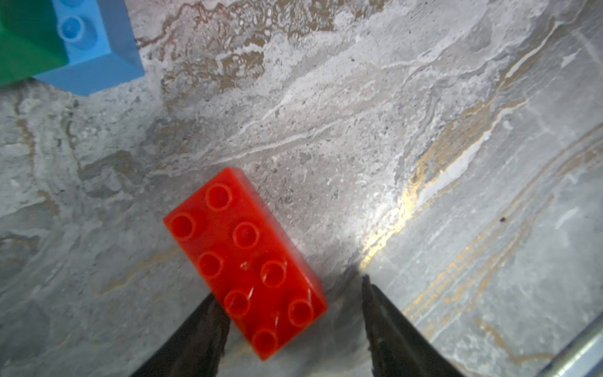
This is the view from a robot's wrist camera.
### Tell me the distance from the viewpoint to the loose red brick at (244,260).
76 millimeters

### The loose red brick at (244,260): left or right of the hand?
left

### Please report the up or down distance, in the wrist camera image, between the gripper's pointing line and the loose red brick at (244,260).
up 29 millimeters

